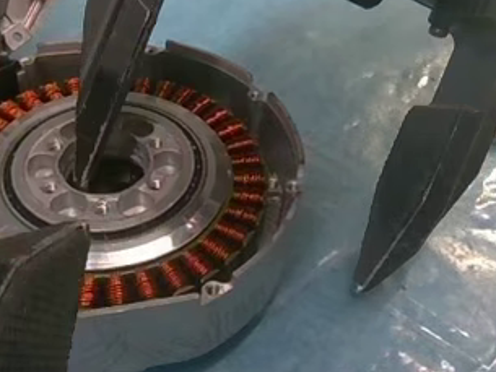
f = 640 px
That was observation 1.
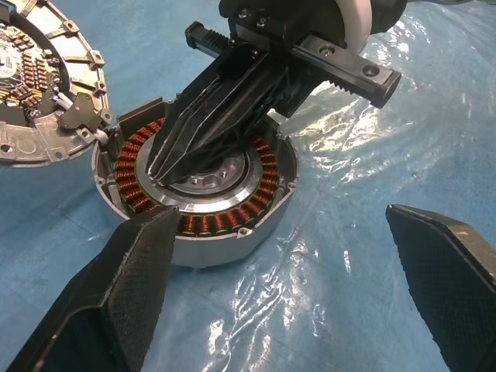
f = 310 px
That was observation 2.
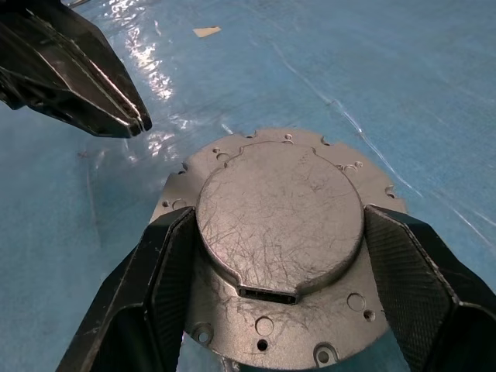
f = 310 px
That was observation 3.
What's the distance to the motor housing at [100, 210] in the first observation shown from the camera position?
Around 13.9cm
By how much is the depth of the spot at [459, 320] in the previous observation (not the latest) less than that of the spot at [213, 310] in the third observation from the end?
6.1cm
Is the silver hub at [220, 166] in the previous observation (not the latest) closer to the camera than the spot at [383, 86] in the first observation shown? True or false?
True
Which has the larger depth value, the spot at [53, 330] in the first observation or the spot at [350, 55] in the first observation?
The spot at [350, 55] in the first observation
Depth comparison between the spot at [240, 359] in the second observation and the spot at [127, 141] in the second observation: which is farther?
The spot at [127, 141] in the second observation
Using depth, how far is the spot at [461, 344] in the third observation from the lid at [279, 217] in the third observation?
Around 5.1cm
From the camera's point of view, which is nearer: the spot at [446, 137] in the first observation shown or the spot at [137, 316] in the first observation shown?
The spot at [137, 316] in the first observation shown
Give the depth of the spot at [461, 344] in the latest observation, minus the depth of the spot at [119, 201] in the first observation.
-8.1cm
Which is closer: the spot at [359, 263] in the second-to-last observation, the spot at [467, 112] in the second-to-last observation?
The spot at [359, 263] in the second-to-last observation
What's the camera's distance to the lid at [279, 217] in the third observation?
Around 9.4cm
